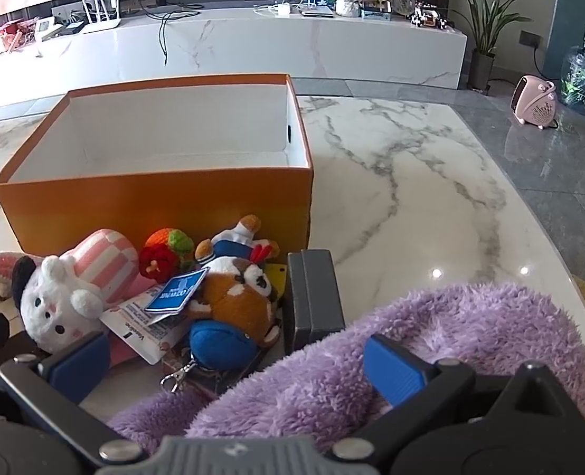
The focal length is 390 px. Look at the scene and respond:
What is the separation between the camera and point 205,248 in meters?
0.292

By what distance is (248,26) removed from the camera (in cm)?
160.4

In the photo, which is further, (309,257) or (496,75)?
(496,75)

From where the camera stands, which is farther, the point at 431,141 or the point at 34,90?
the point at 34,90

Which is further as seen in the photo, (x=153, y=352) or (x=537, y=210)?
(x=537, y=210)

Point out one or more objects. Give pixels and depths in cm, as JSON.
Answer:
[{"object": "blue tag", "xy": [178, 292], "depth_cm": 26.0}, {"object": "dark grey case", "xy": [313, 298], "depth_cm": 27.3}, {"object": "purple fleece sleeve", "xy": [430, 341], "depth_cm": 18.7}]

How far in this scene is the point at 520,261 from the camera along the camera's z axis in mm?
416

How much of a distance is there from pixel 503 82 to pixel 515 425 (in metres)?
2.581

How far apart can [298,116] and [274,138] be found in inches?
5.61

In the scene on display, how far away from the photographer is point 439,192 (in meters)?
0.499

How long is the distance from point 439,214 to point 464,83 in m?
1.814

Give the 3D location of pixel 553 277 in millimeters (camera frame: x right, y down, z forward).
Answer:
(317, 46, 400)

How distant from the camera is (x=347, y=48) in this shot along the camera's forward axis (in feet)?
5.617

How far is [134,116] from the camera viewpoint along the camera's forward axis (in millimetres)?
476

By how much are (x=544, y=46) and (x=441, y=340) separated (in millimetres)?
2653

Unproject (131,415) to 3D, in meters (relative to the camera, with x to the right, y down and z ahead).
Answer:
(-0.104, 0.120, 0.229)

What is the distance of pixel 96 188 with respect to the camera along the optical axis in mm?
302

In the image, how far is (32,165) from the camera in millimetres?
360
